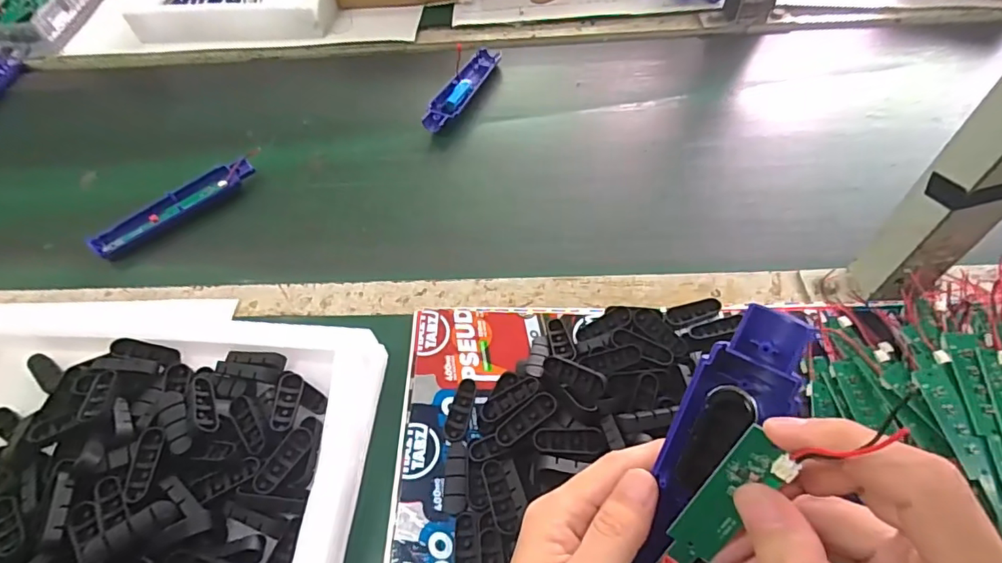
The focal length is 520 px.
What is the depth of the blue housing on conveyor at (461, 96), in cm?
65.5
